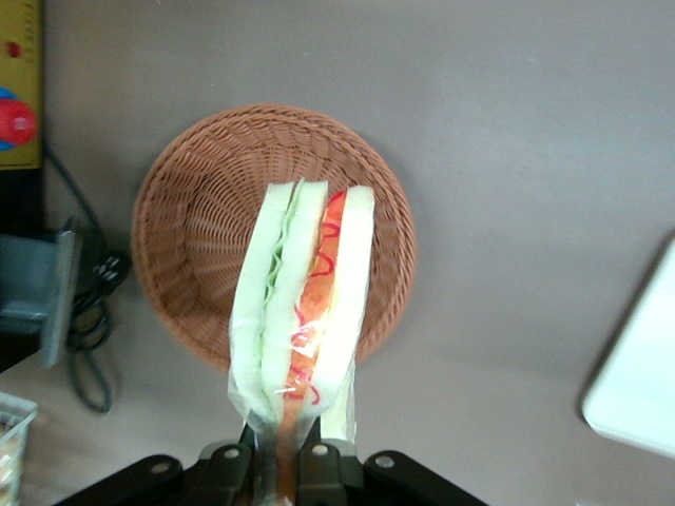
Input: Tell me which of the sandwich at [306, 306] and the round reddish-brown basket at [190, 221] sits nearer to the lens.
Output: I'd say the sandwich.
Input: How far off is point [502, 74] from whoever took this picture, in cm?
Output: Approximately 40.7 centimetres.
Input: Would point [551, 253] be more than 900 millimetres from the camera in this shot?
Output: no
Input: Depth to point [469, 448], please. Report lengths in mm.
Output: It's roughly 518 millimetres from the lens.
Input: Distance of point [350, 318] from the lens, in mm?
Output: Around 134 millimetres.
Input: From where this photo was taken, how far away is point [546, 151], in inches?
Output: It's 16.6 inches away.
